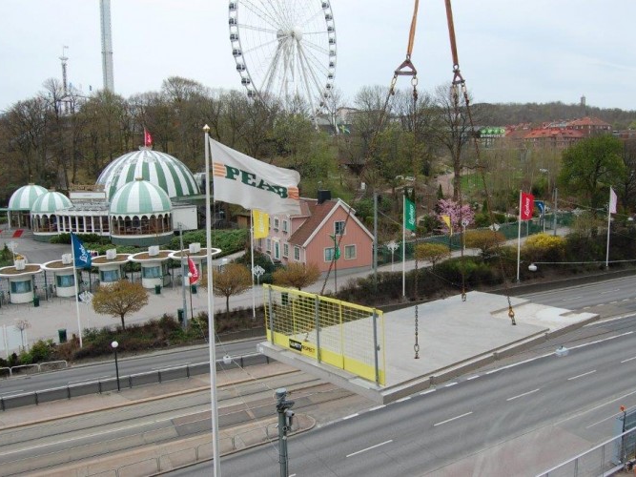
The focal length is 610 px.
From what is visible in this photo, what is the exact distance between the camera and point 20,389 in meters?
26.7

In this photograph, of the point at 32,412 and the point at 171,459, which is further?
the point at 32,412

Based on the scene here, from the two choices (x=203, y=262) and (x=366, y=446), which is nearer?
(x=366, y=446)

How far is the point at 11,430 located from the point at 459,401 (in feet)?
54.0

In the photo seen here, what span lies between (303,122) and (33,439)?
149 ft

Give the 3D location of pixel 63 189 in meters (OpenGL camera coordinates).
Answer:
(-33.38, 6.44, -80.15)

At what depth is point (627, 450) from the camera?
17.6 m

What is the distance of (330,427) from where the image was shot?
21.1 meters

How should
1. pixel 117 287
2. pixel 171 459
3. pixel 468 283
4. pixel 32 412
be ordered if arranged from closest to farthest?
pixel 171 459 < pixel 32 412 < pixel 117 287 < pixel 468 283

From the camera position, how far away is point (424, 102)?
247 feet

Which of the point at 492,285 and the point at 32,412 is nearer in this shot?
the point at 32,412

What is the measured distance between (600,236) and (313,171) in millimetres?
26714

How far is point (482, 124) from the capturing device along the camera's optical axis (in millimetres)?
71952

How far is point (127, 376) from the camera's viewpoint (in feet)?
86.1

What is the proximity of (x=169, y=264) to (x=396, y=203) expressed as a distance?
24828 mm

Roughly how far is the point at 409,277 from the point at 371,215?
18.2 m

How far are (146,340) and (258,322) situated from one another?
6.22m

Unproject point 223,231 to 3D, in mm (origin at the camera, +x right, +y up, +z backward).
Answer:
(-8908, 676, -57429)

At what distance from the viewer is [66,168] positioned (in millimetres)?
80456

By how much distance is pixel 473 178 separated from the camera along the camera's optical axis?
3027 inches

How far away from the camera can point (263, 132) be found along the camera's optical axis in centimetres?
6456

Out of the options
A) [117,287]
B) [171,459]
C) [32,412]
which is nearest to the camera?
[171,459]

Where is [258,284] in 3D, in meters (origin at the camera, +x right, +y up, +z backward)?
(-4.01, -3.14, -41.21)
